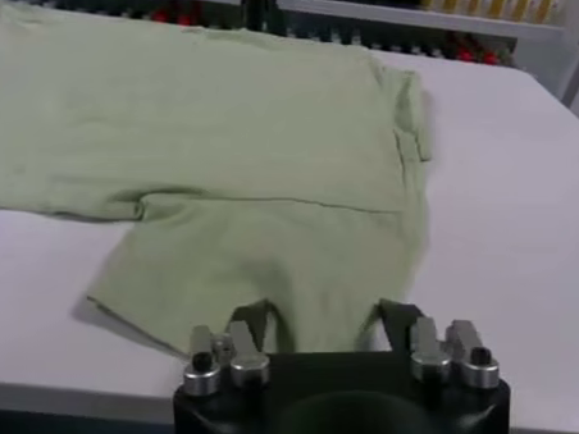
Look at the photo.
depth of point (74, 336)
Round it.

9 in.

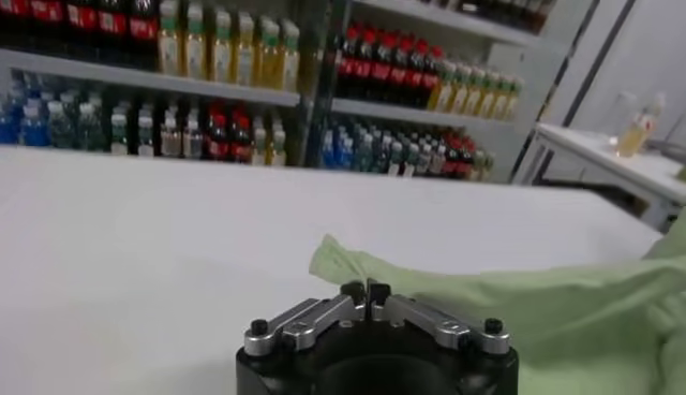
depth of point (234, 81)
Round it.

45 in.

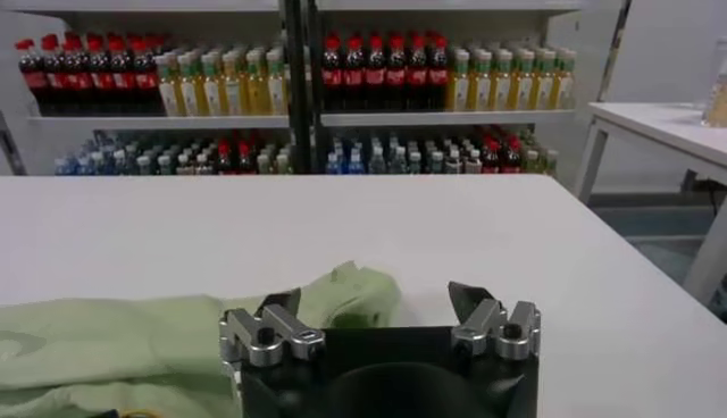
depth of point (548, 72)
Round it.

49 in.

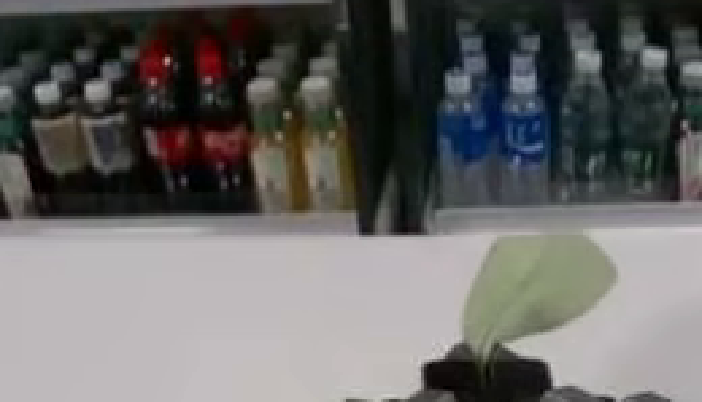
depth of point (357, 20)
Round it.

39 in.

